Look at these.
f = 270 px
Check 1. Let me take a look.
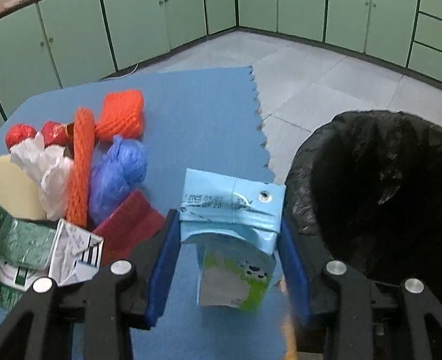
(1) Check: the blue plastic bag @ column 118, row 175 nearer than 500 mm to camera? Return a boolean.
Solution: True
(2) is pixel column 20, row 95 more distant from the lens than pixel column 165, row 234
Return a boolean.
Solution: True
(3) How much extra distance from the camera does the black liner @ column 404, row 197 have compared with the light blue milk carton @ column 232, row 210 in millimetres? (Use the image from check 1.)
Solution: 261
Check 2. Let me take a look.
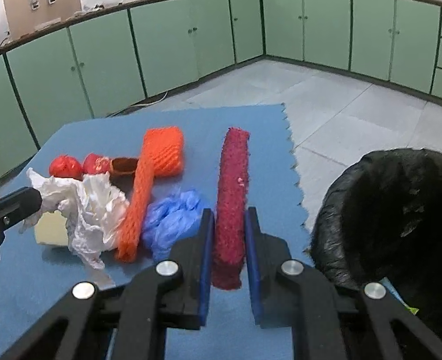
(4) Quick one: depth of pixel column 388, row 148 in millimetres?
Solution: 1188
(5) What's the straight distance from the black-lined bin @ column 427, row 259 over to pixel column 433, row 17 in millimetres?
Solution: 1776
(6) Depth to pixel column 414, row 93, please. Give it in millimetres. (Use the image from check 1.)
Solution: 1375
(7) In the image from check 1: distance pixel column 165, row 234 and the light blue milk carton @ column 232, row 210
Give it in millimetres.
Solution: 30
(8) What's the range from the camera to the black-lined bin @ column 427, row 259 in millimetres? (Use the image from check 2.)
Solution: 376
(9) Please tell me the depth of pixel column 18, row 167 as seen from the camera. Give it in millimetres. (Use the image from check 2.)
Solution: 1409
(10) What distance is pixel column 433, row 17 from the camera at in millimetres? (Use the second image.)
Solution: 1141
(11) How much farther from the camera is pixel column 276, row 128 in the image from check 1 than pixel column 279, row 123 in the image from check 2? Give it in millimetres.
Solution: 713
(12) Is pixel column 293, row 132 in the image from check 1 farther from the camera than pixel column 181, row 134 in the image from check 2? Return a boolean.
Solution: True
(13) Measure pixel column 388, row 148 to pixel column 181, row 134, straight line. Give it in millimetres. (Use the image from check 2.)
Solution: 1188
